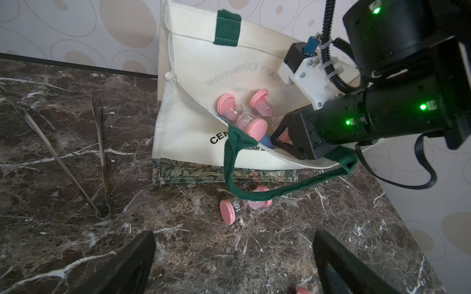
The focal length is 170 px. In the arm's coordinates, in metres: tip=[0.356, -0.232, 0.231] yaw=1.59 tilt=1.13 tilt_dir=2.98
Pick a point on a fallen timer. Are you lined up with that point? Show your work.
Fallen timer: pixel (244, 206)
Where the gripper would land, going straight down: (184, 261)
Gap right in the picture ~ 0.094 m
Gap up in the picture ~ 0.083 m
Picture right, in the arm's axes = (cos(yaw), sin(yaw)) = (cos(1.59), sin(1.59)) = (-0.019, 1.000)
Picture up, in the arm's axes = (-sin(yaw), cos(yaw)) = (-1.000, -0.019)
Move = gap right * picture right + gap up * picture up = 0.094 * (-0.019, 1.000) + 0.083 * (-1.000, -0.019) = (-0.085, 0.092) m
Target = tip + move = (0.356, -0.232) + (-0.085, 0.092) = (0.271, -0.140) m
Length of the move = sqrt((-0.085)**2 + 0.092**2) = 0.125 m
Lined up (within 0.02 m)? 0.125 >= 0.02, so no
